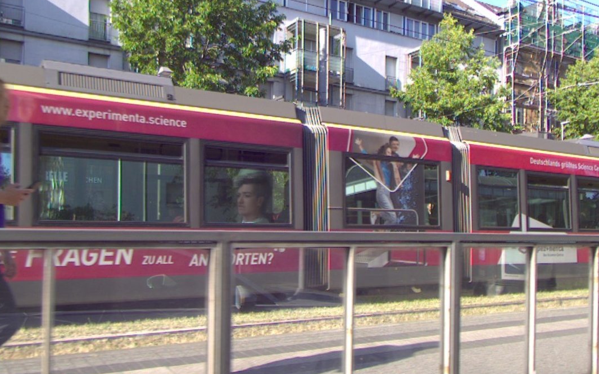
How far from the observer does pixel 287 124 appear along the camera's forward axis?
9030 mm

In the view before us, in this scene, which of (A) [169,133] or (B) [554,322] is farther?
(A) [169,133]

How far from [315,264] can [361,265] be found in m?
1.01

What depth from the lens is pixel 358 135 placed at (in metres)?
9.77

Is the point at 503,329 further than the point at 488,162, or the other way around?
the point at 488,162

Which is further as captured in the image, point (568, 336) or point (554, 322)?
point (554, 322)

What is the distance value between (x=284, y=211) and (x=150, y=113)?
2.84 m

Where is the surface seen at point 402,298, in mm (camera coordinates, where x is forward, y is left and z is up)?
(9755, -1801, -1887)

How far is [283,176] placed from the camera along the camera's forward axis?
11629 mm

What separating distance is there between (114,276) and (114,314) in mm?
593

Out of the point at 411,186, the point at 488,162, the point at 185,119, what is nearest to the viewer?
the point at 185,119

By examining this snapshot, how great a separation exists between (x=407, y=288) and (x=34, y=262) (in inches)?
405

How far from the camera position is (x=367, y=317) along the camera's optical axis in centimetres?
779

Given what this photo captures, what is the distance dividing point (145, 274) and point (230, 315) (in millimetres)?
1305

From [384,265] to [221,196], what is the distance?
338cm

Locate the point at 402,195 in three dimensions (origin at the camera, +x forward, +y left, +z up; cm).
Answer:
(1028, -187, -15)

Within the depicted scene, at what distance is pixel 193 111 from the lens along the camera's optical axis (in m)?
8.11

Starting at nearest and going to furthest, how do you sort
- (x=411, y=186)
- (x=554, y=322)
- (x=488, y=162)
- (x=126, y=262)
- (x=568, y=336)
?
(x=568, y=336), (x=554, y=322), (x=126, y=262), (x=411, y=186), (x=488, y=162)

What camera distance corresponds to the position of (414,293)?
10395 millimetres

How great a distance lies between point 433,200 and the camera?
1070 cm

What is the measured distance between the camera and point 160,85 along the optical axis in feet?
26.8

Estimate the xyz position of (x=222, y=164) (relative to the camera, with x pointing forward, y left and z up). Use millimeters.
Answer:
(8317, 1176, 317)

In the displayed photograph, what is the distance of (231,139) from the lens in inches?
335
